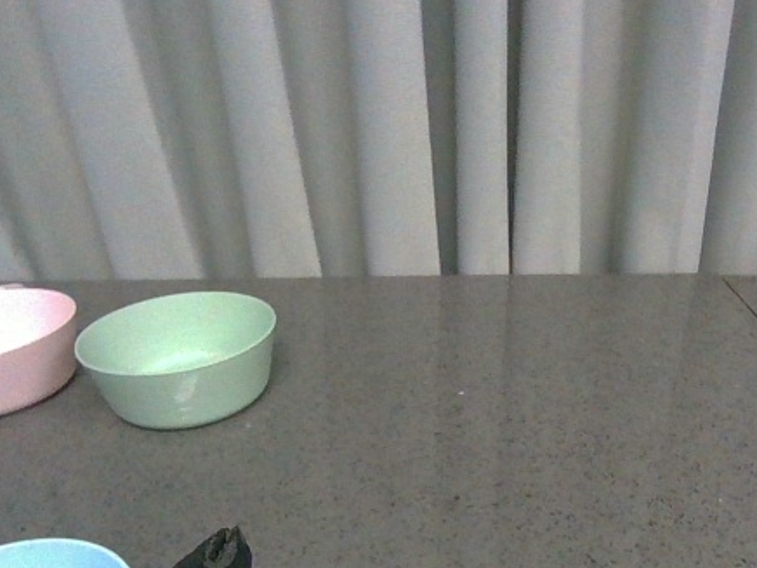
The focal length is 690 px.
(1) Is the green bowl at (160,339)'s pixel x-coordinate less than half the image width?
[A] yes
[B] no
Solution: A
(2) Of the two sideways gaps around the green bowl at (160,339), is the gap to the left border the smaller one?
[A] yes
[B] no
Solution: A
